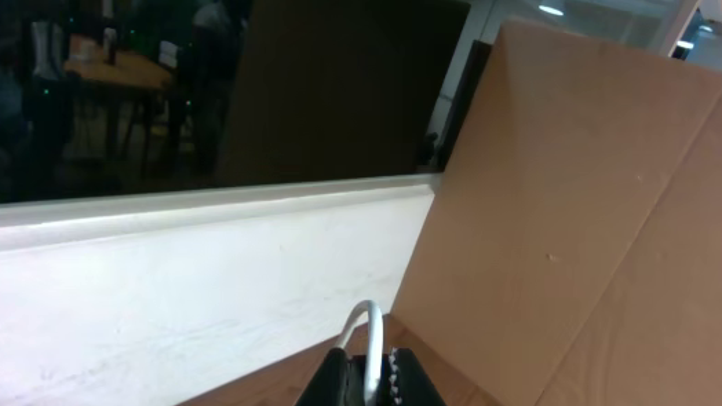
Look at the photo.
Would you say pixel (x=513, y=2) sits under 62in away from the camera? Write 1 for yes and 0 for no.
1
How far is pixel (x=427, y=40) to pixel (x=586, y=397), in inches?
Looks like 31in.
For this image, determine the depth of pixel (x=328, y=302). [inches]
I'd estimate 37in.
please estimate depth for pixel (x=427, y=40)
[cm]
Looks like 89cm.
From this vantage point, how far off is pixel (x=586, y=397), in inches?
The depth is 34in.
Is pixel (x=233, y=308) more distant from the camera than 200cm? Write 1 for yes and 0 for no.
0
